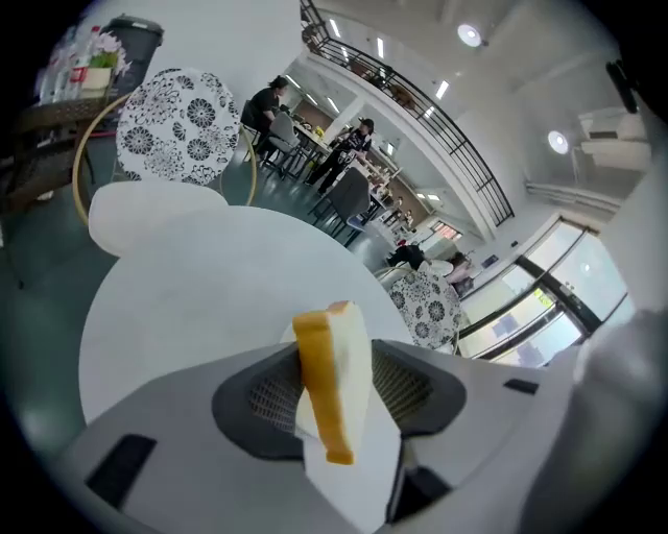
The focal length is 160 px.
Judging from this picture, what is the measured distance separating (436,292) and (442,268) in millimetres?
1783

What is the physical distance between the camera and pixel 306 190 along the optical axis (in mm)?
2508

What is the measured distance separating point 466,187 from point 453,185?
1.129 feet

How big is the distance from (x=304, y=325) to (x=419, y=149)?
15.760 feet

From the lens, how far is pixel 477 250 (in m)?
3.616

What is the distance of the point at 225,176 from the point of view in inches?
55.41

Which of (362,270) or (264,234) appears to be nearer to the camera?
(264,234)

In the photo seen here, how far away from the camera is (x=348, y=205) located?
1.321 metres

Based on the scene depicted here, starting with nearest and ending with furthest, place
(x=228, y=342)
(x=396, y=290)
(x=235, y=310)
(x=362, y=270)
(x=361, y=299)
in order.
(x=228, y=342) < (x=235, y=310) < (x=361, y=299) < (x=362, y=270) < (x=396, y=290)

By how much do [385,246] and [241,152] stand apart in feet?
11.517

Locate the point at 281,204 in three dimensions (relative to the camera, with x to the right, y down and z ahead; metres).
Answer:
(-0.644, -0.711, 1.726)

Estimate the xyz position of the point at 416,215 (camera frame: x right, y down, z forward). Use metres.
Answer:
(2.949, -1.828, 5.238)

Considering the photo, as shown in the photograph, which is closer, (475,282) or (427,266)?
(427,266)

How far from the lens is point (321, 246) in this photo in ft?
1.073

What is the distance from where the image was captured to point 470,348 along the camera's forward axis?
242.1 centimetres

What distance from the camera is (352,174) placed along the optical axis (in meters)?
1.250

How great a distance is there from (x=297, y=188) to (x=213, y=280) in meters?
2.554

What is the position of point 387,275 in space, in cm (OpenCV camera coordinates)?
(83.7, 17.2, 247.7)

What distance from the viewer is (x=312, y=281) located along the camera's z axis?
264 mm

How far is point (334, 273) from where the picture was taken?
0.313 meters

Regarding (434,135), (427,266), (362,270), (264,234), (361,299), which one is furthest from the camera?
(434,135)

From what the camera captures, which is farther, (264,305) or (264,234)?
(264,234)

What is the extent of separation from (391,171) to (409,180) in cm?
166.3
